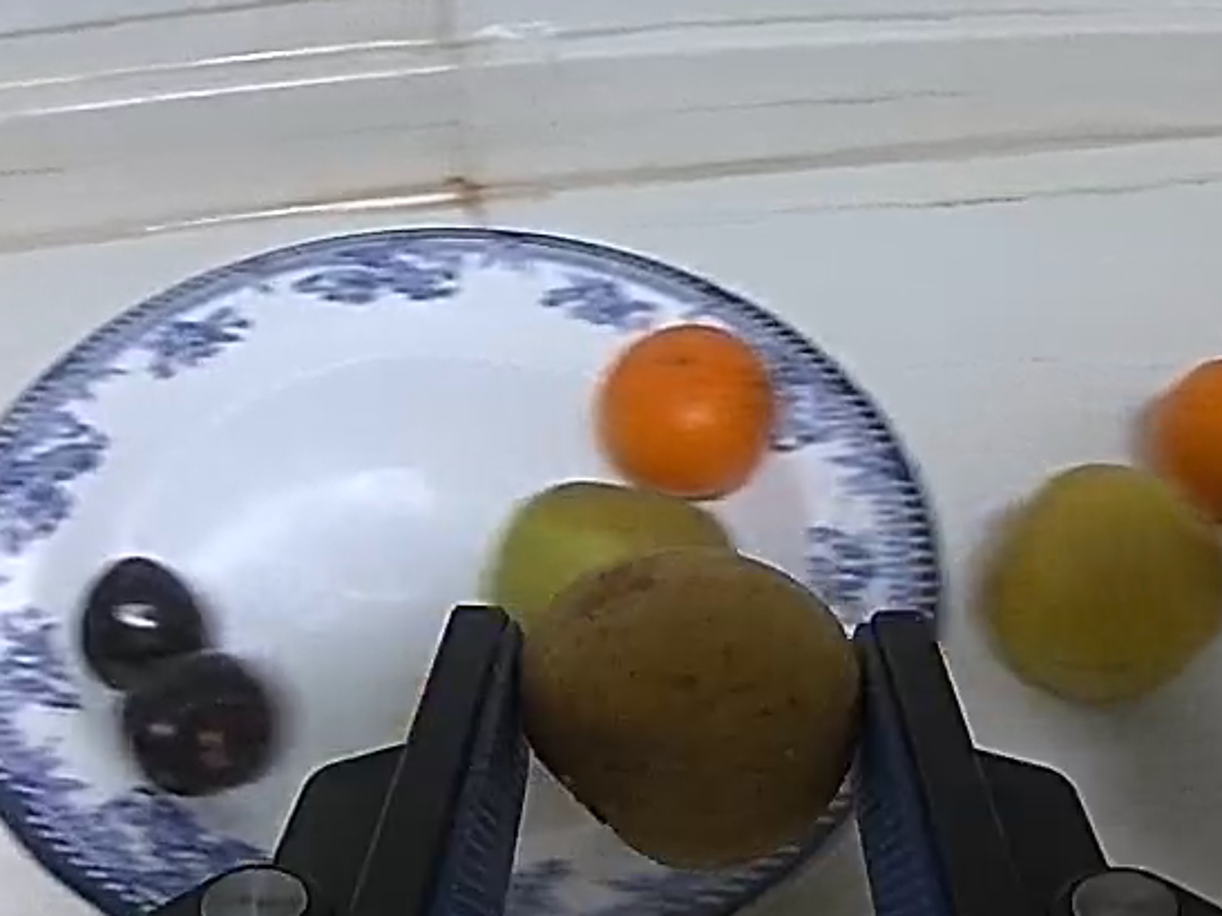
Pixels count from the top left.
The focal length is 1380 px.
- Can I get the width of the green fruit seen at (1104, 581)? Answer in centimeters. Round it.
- 5 centimeters.
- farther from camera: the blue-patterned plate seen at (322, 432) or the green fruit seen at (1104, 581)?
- The blue-patterned plate.
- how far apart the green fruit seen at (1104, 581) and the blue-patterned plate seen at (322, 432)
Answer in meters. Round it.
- 0.18 meters.
